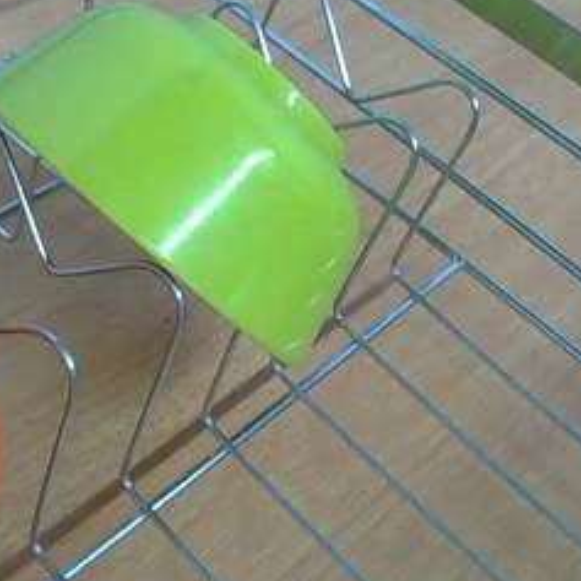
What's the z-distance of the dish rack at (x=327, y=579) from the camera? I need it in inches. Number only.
11.0

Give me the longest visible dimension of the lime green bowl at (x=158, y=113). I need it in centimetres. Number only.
9.2

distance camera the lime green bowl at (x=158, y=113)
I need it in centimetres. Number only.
21.8

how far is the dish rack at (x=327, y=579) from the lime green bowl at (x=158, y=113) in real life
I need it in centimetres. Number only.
14.3

